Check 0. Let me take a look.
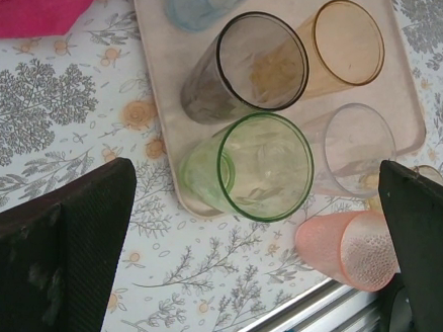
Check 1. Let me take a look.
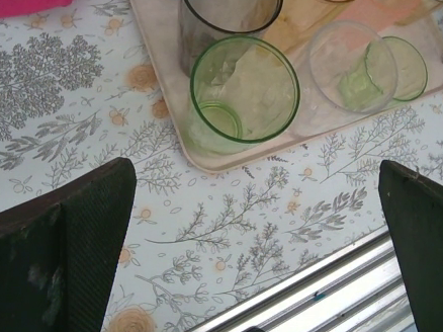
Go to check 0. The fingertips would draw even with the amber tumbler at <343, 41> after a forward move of 208 millimetres.
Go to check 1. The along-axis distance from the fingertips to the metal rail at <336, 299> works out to 40 millimetres.
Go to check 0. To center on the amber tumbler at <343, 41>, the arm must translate right.
